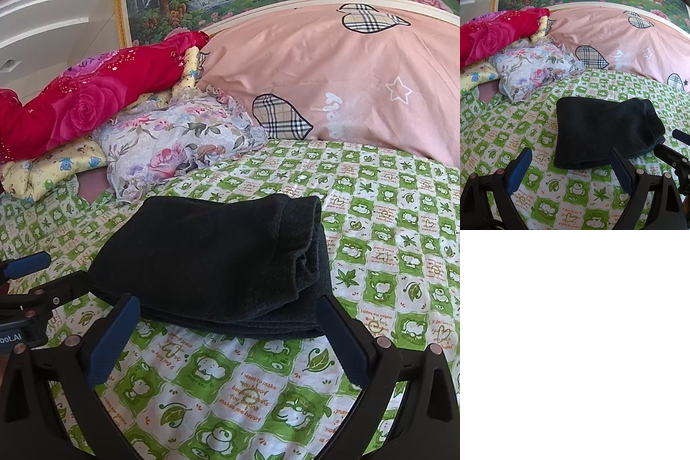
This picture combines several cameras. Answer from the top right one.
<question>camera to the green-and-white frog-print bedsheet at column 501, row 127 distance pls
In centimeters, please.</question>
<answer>23.7 centimeters or so.</answer>
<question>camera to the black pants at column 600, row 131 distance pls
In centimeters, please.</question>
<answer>17.8 centimeters or so.</answer>
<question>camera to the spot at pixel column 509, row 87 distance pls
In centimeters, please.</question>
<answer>32.3 centimeters or so.</answer>
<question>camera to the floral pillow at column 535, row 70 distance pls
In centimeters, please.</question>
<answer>37.4 centimeters or so.</answer>
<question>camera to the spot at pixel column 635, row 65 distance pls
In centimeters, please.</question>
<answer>45.9 centimeters or so.</answer>
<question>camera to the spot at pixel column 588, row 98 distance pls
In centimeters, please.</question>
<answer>23.7 centimeters or so.</answer>
